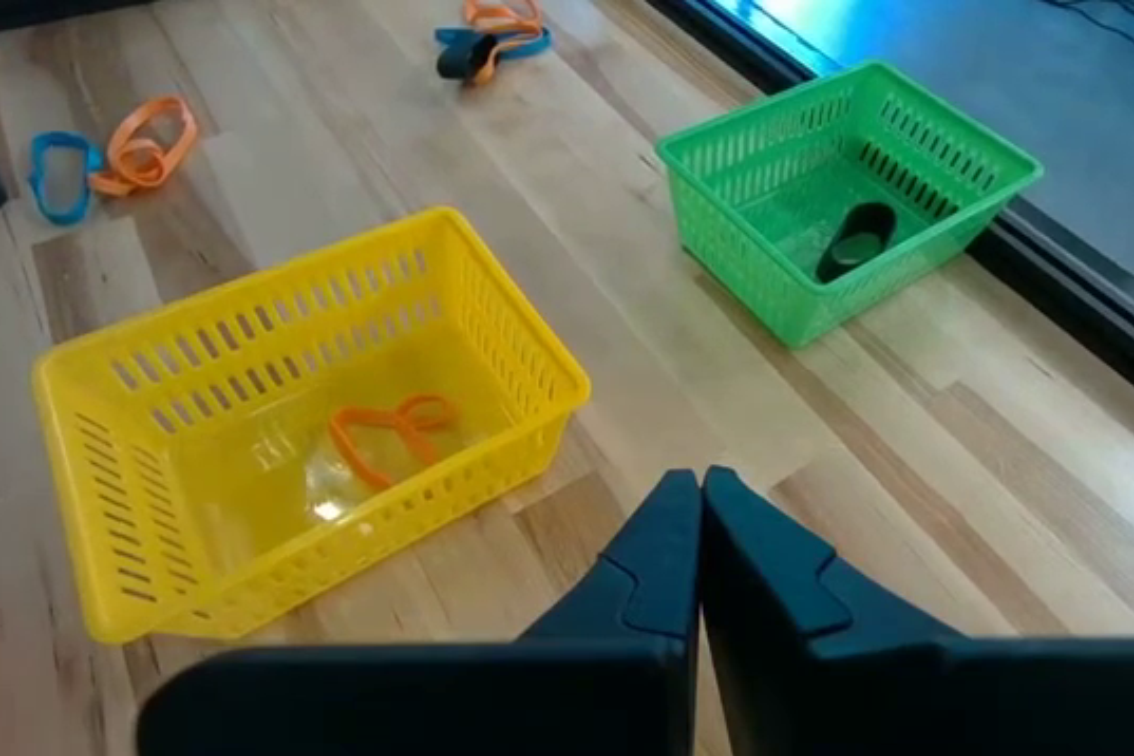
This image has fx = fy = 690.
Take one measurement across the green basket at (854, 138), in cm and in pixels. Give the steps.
True size: about 15.0 cm
Edge pixels: (701, 262), (956, 112)
Size in pixels = sqrt((956 - 701)^2 + (262 - 112)^2) = 296 px
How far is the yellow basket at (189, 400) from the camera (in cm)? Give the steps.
True size: about 11.3 cm
Edge pixels: (255, 276), (361, 567)
Size in pixels = sqrt((361 - 255)^2 + (567 - 276)^2) = 310 px
Depth = focal length * true size / size in pixels = 690 * 11.3 / 310 = 25.2 cm
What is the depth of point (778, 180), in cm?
37.7
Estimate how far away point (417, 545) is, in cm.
25.4
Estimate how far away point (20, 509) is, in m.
0.25
